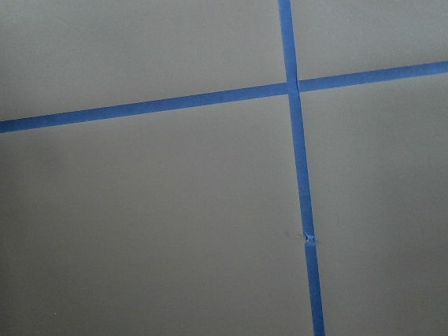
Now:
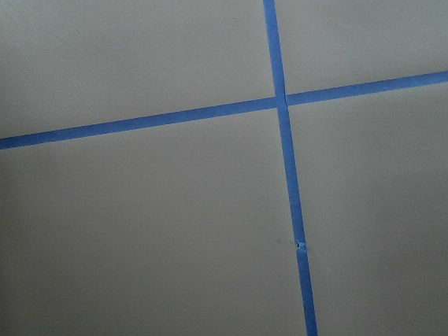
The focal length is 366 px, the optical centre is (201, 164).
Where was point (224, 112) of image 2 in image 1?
[233, 98]
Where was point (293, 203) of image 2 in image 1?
[302, 194]
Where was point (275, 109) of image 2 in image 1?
[287, 96]
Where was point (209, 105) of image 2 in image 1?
[216, 90]
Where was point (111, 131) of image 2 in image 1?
[113, 116]
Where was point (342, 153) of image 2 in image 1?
[355, 142]
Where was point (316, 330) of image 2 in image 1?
[322, 325]
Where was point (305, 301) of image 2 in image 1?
[312, 296]
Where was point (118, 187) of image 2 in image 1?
[120, 175]
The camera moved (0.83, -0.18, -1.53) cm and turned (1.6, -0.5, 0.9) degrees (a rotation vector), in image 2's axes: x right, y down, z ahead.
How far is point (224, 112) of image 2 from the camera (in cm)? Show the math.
Match in image 1: (233, 98)
Lens distortion: small
Corrected for the turn = (233, 98) rotated by (-1.6, 0.5, -0.9) degrees = (235, 108)
Shift in x = 235 - 224 = 11 px
Pixels from centre = 235 - 201 = 34 px
Depth = (focal length * move right - pixels from centre * move ahead) / shift = (366 * 0.83 - 34 * (-1.53)) / 11 = (303.78 - (-52.02)) / 11 = 355.8 / 11 = 32.3 cm
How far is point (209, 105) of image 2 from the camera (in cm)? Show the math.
Match in image 1: (216, 90)
Lens distortion: small
Corrected for the turn = (216, 90) rotated by (-1.6, 0.5, -0.9) degrees = (218, 100)
Shift in x = 218 - 209 = 9 px, too small to triangulate
Depth by eye ~ 33.0 cm
